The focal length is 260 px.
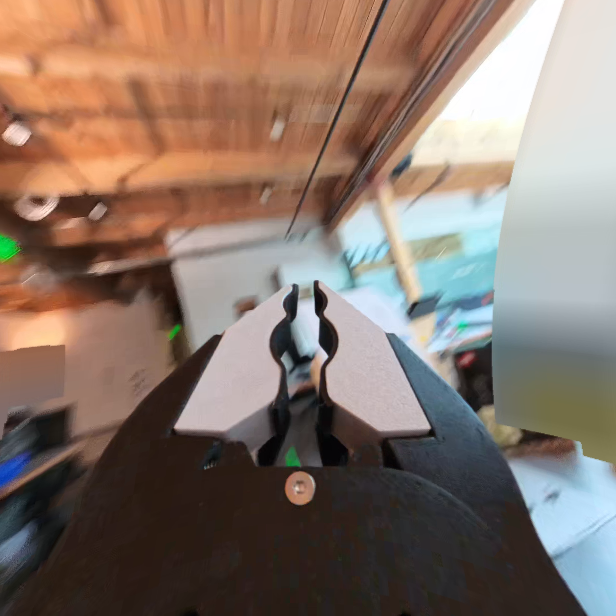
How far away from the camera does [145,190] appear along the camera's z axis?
3.40 m

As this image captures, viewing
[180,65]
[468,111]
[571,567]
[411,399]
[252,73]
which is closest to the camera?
[411,399]

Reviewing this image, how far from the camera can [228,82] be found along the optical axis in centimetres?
231.0

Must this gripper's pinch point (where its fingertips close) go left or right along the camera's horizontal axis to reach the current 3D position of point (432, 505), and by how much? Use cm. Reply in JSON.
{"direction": "right", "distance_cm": 2.4}

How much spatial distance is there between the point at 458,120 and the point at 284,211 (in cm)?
283.0

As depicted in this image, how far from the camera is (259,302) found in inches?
190.80

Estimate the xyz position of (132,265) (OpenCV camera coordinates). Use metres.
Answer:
(-2.821, -0.687, 4.143)

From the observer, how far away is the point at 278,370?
0.265 feet

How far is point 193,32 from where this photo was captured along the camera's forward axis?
1871 millimetres

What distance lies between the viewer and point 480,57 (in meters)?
2.05

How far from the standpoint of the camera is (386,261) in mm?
4977

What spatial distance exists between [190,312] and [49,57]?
11.124ft

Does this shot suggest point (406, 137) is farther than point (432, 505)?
Yes

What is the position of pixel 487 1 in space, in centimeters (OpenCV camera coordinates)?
(122.6, -209.6, 176.9)

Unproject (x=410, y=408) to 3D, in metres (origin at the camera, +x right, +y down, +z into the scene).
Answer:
(0.027, 0.027, 0.069)

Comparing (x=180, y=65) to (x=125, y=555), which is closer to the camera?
(x=125, y=555)

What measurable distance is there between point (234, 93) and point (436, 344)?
294.3 cm

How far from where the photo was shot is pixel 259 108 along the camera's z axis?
2.65 metres

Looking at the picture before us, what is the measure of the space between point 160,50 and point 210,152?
1226 mm

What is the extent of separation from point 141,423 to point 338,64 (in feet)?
9.88

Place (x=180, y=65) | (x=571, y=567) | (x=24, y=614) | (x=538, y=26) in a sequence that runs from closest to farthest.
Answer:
(x=24, y=614), (x=571, y=567), (x=180, y=65), (x=538, y=26)

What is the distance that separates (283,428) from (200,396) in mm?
27

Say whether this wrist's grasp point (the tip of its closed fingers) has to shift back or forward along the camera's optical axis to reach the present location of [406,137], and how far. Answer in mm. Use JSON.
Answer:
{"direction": "forward", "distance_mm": 2655}

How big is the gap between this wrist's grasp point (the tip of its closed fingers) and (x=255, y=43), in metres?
2.83

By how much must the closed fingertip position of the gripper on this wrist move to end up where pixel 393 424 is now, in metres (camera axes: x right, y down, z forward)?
(0.022, 0.044, -0.088)

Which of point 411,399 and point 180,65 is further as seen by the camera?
point 180,65

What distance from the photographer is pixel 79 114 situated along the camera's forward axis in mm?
2257
